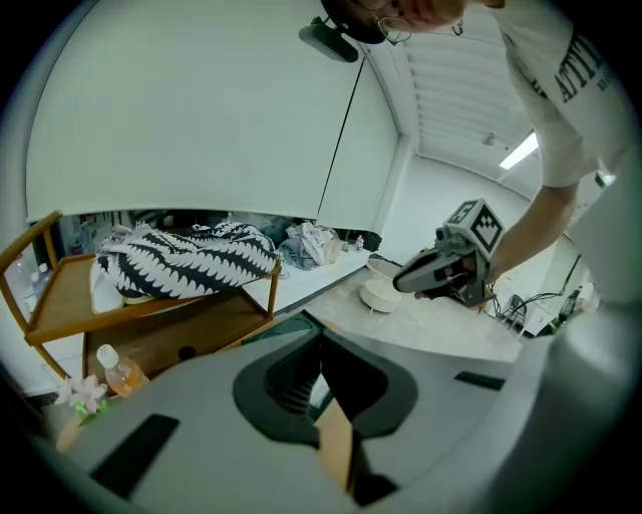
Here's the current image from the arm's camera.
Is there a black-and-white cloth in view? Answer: yes
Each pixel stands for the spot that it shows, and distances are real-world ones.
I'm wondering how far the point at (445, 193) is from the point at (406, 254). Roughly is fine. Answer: about 1.8 m
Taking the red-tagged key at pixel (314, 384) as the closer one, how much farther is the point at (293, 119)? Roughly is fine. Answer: I can't see the red-tagged key here.
